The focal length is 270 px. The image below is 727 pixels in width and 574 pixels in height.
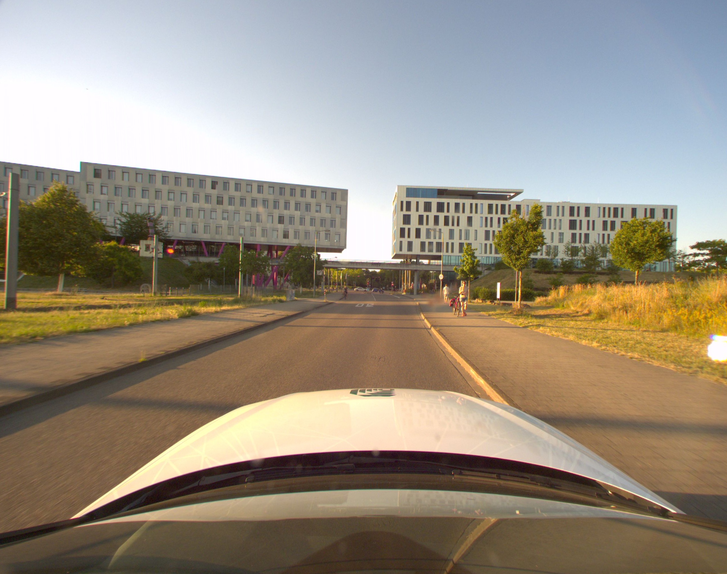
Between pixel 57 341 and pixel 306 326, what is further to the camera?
pixel 306 326

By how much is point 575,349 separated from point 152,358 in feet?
30.6

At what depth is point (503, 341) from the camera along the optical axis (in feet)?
24.3

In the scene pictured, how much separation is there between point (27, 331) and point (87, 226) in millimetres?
28795

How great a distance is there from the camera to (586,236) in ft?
236

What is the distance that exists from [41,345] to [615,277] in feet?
181

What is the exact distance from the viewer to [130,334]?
782 centimetres

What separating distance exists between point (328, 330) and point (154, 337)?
5.22m

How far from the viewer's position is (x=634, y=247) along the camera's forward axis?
16.7m

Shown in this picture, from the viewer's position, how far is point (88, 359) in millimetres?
5392

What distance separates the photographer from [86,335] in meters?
7.47

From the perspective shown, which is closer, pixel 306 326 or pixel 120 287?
pixel 306 326

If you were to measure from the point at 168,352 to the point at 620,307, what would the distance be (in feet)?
54.4

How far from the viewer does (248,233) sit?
69.2 m

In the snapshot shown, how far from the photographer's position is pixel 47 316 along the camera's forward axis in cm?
1172

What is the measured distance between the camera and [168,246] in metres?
76.1

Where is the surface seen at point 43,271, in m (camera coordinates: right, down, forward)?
(-28.69, -1.21, 24.02)

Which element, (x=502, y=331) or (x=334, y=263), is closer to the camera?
(x=502, y=331)

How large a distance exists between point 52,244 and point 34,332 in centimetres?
2696

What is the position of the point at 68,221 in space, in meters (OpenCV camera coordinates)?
(-28.45, -5.96, 25.79)

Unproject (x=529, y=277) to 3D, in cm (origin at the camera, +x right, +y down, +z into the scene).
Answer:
(2352, -120, 3982)

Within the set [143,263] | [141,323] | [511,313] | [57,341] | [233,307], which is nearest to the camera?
[57,341]

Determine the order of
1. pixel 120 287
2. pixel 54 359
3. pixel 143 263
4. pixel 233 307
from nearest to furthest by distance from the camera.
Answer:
pixel 54 359 < pixel 233 307 < pixel 120 287 < pixel 143 263
